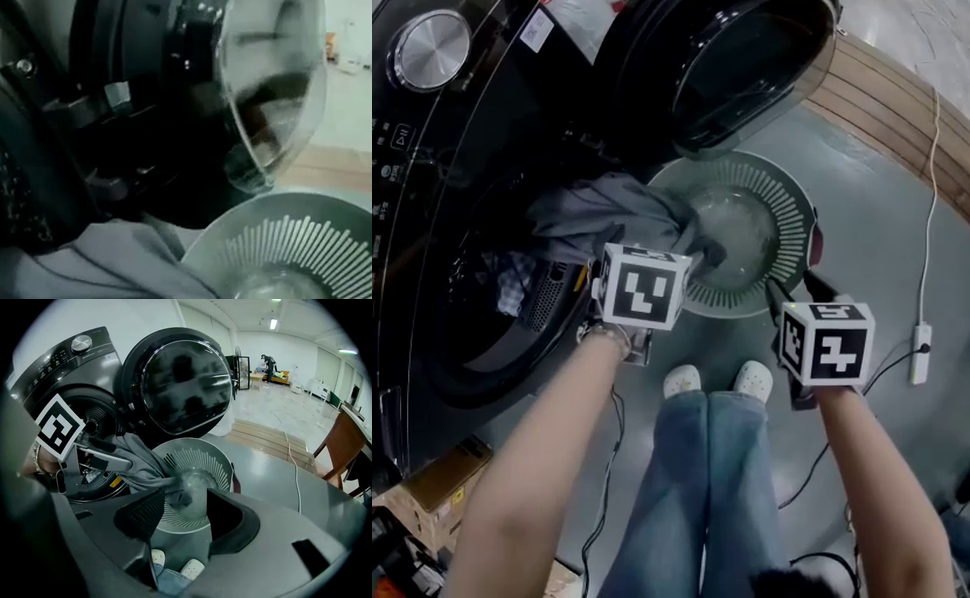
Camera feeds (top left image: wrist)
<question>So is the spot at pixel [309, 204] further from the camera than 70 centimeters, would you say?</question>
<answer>no</answer>
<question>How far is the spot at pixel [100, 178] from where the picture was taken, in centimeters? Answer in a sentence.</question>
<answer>The depth of the spot at pixel [100, 178] is 17.7 centimeters.</answer>
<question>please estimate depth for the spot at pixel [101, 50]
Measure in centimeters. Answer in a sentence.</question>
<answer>Seen from the camera, the spot at pixel [101, 50] lies at a depth of 13.2 centimeters.</answer>
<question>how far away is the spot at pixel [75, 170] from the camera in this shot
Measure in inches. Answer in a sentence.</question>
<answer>The spot at pixel [75, 170] appears at a camera distance of 6.7 inches.</answer>
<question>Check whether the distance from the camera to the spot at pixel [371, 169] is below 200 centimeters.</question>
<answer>yes</answer>
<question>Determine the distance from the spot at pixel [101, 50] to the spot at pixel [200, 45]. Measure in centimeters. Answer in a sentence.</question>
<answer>Taking depth into account, the spot at pixel [101, 50] and the spot at pixel [200, 45] are 6.4 centimeters apart.</answer>
